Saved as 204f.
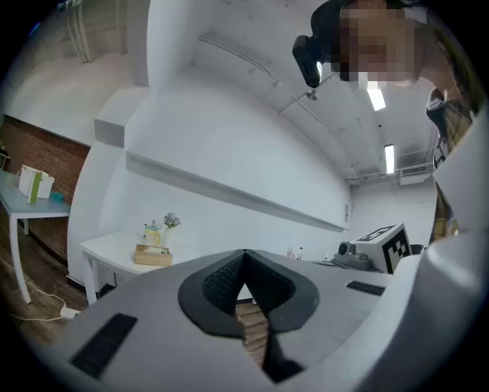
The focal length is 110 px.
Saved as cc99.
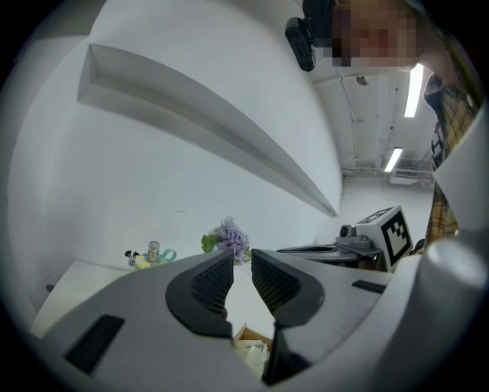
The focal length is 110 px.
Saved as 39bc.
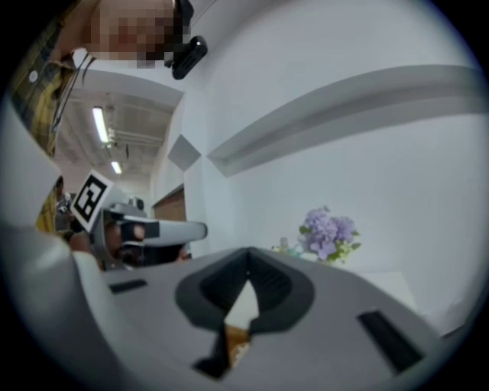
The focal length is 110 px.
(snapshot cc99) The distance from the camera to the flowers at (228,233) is 0.7 ft.
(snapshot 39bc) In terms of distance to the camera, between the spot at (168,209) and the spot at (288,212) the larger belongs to the spot at (168,209).
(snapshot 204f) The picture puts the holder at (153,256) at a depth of 1.7 ft.
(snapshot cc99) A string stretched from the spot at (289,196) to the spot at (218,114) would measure 2.8 ft.
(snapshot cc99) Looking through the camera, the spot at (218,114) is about 1.4 ft away.
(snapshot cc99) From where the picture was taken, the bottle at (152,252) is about 0.8 ft away.
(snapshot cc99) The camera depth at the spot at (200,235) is 1.6 ft.
